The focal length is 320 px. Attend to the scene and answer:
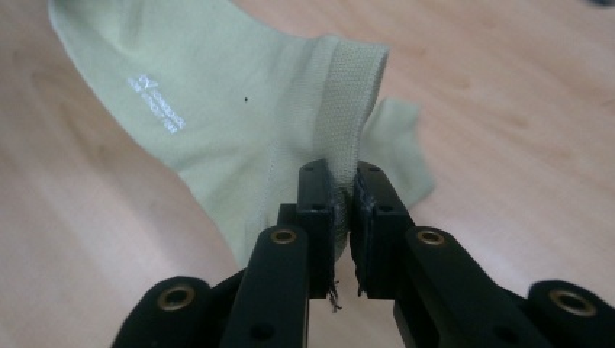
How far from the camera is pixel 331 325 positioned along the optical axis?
187 millimetres

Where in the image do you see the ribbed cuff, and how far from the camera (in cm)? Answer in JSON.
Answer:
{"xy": [350, 102], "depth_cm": 10.0}

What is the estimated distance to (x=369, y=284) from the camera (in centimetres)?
7.8

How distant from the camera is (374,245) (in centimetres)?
7.5

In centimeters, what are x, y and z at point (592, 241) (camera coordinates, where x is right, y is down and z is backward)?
(18.9, 4.5, -20.7)

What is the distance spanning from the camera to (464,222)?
8.25 inches

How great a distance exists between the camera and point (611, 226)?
210 millimetres

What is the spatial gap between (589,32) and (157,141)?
1.160 ft

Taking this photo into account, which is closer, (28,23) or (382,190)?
(382,190)

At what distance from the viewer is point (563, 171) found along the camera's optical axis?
22.3cm

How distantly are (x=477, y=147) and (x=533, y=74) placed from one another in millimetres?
86

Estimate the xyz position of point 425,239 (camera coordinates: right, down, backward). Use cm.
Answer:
(2.6, 1.5, -6.9)

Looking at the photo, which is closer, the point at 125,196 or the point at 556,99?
the point at 125,196

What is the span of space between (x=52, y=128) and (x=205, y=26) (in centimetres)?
13.7

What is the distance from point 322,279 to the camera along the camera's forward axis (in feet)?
0.260

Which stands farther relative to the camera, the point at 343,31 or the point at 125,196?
the point at 343,31

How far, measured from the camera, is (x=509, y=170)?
0.730 ft

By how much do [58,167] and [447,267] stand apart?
0.256 meters
